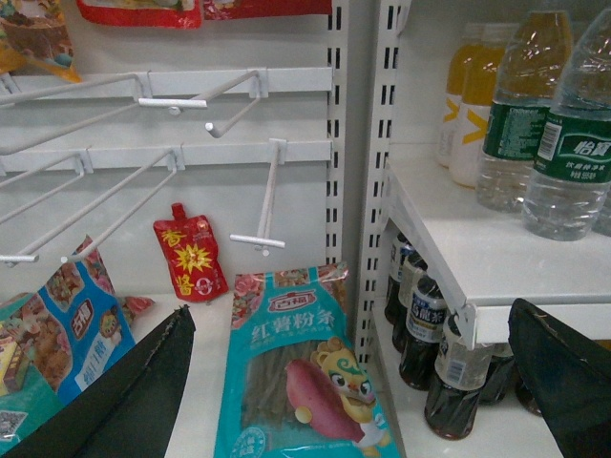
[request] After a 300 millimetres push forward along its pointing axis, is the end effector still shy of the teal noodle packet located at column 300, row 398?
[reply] no
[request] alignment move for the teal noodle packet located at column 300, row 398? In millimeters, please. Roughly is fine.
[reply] left by 24, down by 313
